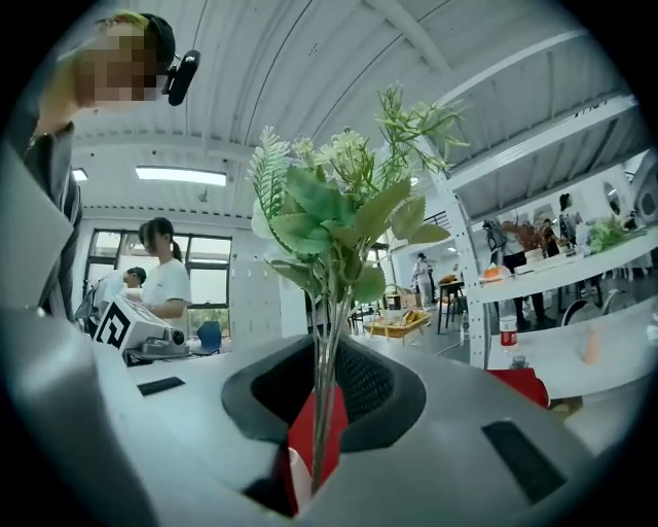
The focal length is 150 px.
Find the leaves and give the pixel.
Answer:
[329, 216]

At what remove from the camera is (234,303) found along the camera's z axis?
2.36 metres

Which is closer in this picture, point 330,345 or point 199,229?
point 330,345

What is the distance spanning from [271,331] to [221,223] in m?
2.41

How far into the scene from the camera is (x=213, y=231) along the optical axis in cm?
292.9

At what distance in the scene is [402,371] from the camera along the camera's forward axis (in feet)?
0.18

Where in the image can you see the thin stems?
(326,397)

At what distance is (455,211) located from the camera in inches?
18.17

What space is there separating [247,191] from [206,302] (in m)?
2.34

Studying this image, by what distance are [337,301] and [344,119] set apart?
2.03 m

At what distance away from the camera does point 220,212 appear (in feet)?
9.00

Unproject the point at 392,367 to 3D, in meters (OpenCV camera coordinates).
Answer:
(0.027, 0.046, 0.057)

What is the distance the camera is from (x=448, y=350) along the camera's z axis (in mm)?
1312

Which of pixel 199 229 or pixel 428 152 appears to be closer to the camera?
pixel 428 152

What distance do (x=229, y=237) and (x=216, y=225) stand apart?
0.39 meters

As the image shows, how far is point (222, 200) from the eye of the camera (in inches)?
94.19

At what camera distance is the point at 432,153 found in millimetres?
518

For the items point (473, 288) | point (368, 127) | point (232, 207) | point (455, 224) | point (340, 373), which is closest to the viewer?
point (340, 373)

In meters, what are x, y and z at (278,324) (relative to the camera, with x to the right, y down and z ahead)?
(-0.951, 1.172, 2.656)
